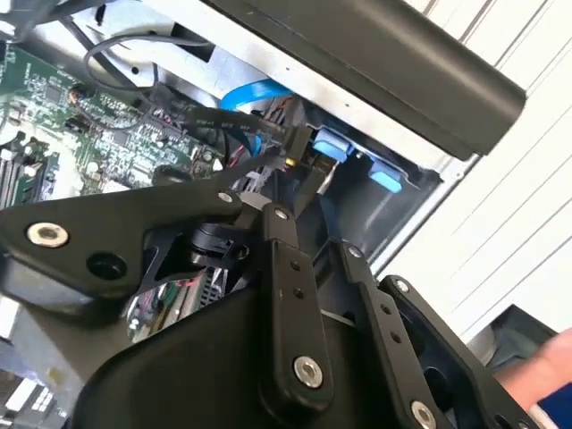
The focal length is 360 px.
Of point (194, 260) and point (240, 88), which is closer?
point (194, 260)

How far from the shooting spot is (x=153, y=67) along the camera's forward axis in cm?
27.8

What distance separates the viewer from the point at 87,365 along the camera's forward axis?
6.2 centimetres

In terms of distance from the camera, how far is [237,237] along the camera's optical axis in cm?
11.4

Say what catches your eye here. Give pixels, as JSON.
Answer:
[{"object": "blue cable", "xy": [256, 92]}, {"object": "black wire", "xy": [206, 115]}]

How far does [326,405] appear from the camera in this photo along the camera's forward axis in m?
0.063

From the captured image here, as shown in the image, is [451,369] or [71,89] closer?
[451,369]

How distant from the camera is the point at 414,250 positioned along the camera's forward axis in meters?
0.381

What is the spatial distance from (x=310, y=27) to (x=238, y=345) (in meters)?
0.113

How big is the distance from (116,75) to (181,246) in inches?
9.33

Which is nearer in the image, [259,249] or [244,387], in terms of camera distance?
[244,387]

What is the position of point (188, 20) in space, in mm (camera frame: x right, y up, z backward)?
(-36, 71, -129)

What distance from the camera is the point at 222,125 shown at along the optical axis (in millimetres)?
129

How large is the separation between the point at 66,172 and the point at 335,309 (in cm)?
30.6

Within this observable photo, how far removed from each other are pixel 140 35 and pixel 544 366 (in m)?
0.746

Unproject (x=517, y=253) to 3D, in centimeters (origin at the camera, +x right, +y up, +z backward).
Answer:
(25.4, -4.4, -38.3)

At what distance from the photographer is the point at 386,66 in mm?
138

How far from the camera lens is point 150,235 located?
8.7cm
